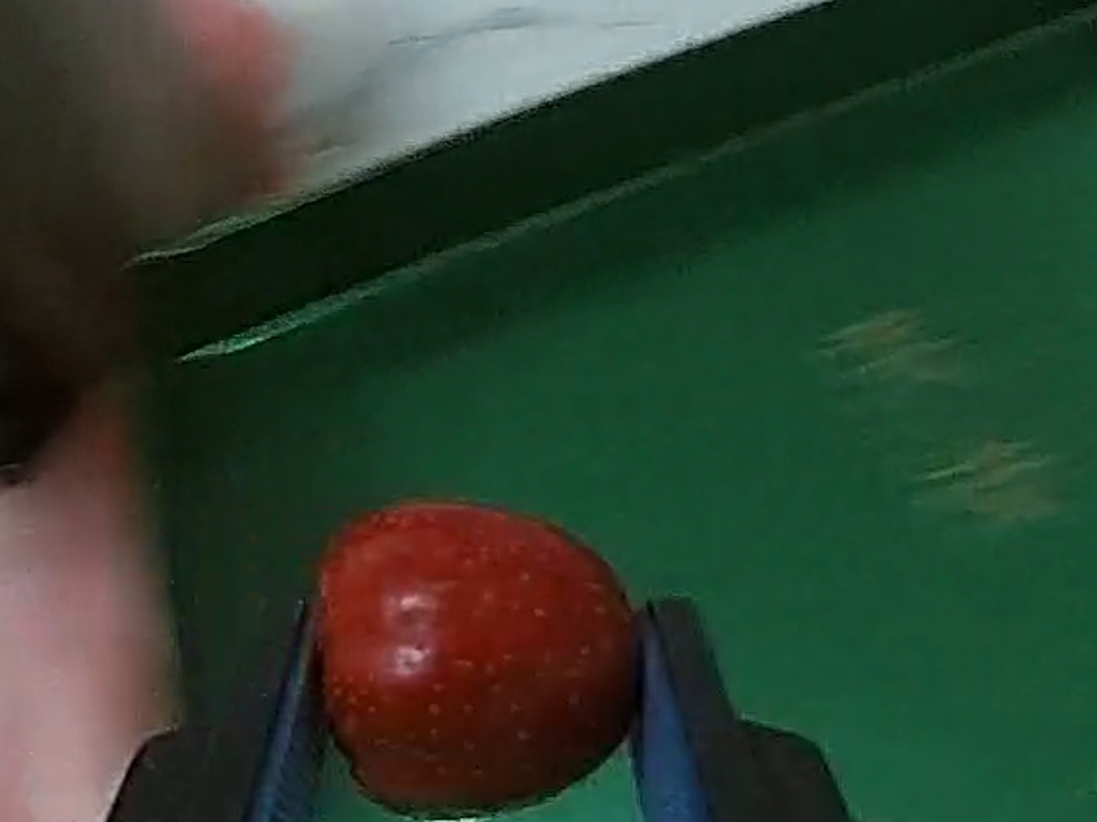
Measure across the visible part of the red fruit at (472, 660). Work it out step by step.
True size ≈ 2.8 cm
Opposite edges: (316, 660), (631, 660)
Apparent size = 631 − 316 = 315 px
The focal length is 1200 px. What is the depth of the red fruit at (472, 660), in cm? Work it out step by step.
Distance = focal length × true size ÷ apparent size = 1200 × 2.8 ÷ 315 = 10.7 cm
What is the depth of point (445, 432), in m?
0.25
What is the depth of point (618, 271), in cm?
27.2
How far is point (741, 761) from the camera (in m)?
0.08
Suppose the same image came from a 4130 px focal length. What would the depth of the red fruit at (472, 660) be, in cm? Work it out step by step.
Distance = focal length × true size ÷ apparent size = 4130 × 2.8 ÷ 315 = 36.7 cm
